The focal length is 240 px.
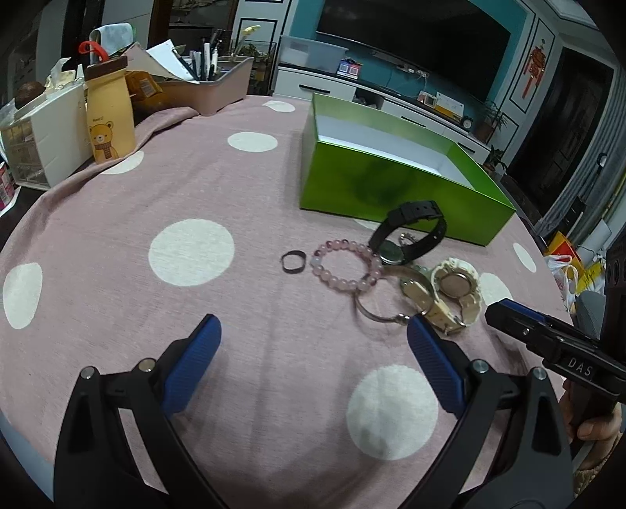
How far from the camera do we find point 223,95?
1.198ft

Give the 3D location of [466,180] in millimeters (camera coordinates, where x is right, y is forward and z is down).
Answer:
(259, 333, -114)

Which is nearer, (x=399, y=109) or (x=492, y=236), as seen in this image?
(x=492, y=236)

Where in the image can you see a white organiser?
(43, 133)

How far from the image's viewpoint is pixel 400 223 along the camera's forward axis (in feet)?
0.592

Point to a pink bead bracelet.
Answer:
[344,266]

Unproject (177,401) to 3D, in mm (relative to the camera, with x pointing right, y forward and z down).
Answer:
(-46, 60, 52)

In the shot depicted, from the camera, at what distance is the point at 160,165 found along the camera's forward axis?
9.20 inches

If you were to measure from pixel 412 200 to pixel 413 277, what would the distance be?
8.6cm

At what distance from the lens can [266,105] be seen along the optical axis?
17.27 inches

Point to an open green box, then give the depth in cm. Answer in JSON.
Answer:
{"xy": [395, 188], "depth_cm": 21.5}

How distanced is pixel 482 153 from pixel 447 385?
2531mm

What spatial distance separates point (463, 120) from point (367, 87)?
1041 millimetres

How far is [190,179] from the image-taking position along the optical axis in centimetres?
22.8

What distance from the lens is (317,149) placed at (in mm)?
186

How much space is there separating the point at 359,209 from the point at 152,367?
21.7 centimetres

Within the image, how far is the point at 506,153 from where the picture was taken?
1.956 m

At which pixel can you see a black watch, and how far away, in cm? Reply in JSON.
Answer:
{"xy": [411, 233], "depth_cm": 25.4}

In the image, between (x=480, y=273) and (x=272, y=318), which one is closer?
(x=272, y=318)

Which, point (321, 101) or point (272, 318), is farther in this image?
point (321, 101)

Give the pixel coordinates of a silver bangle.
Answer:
(385, 311)

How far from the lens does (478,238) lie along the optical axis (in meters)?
0.270

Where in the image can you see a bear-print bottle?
(108,114)
